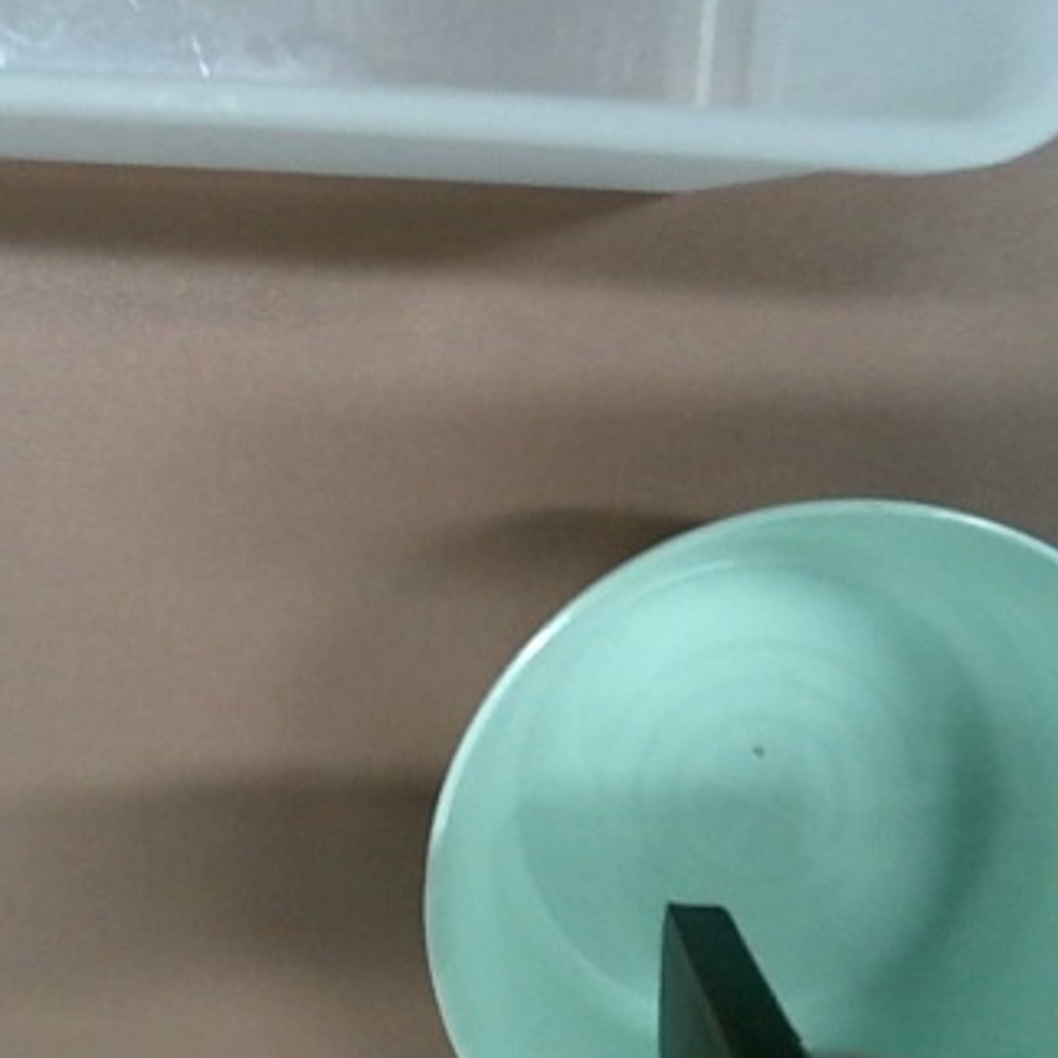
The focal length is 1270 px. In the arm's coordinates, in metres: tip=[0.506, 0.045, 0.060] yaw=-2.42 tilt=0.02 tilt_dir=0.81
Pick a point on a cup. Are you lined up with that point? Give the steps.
Cup: at (872, 728)
Where the gripper would land: (336, 814)
Error right in the picture ~ 0.096 m
Error up in the picture ~ 0.015 m
Picture right, in the arm's axes = (cos(yaw), sin(yaw)) = (cos(-2.42), sin(-2.42)) = (-0.751, -0.661)
Picture up, in the arm's axes = (-sin(yaw), cos(yaw)) = (0.661, -0.751)
Move = error right * picture right + error up * picture up = 0.096 * (-0.751, -0.661) + 0.015 * (0.661, -0.751) = (-0.062, -0.075) m
Target = tip + move = (0.506, 0.045) + (-0.062, -0.075) = (0.444, -0.030) m
Distance to move = sqrt((-0.062)**2 + (-0.075)**2) = 0.097 m
Lined up (within 0.02 m)? 0.097 >= 0.02, so no
